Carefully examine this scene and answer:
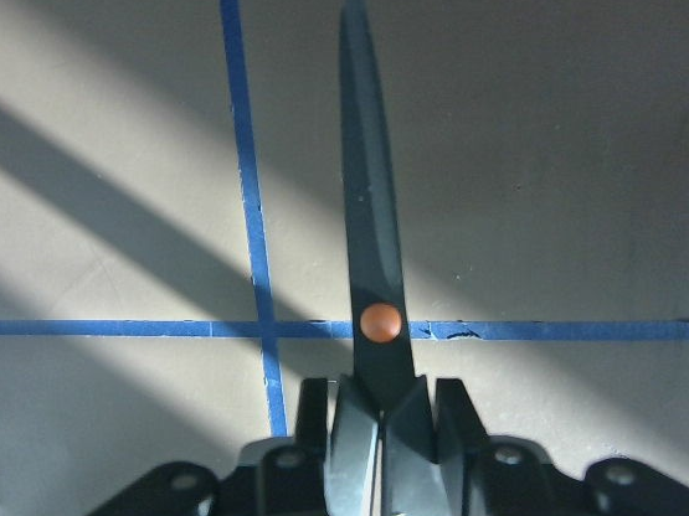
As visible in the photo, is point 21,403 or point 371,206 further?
point 21,403

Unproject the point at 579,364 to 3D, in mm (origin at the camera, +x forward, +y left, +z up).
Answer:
(293, -119, -54)

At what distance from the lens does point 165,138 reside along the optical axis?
0.31 metres

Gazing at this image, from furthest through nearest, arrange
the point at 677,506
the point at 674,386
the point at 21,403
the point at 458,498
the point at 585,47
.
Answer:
the point at 21,403, the point at 674,386, the point at 585,47, the point at 458,498, the point at 677,506

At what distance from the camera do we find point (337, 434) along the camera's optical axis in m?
0.14

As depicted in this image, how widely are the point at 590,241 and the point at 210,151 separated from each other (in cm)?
19.6

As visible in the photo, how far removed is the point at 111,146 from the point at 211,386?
148 millimetres

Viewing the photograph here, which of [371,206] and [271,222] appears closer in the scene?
[371,206]

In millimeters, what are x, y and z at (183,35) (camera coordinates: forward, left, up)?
(295, 82, 113)

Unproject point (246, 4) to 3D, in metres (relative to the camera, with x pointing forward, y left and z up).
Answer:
(0.285, 0.048, 0.124)

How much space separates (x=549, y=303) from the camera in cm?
28.9

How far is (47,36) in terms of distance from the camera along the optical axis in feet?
1.02

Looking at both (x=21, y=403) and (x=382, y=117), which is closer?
(x=382, y=117)

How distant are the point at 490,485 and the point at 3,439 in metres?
0.39

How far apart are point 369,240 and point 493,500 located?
0.220 feet

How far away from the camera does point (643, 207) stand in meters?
0.27

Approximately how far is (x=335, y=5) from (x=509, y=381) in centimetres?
20.7

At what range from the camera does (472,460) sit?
0.383ft

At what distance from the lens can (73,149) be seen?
324 millimetres

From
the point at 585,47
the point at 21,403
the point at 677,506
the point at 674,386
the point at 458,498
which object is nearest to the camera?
the point at 677,506

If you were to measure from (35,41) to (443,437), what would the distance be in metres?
0.30

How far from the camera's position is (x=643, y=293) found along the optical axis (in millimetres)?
278

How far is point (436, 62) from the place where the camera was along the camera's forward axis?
0.894 feet
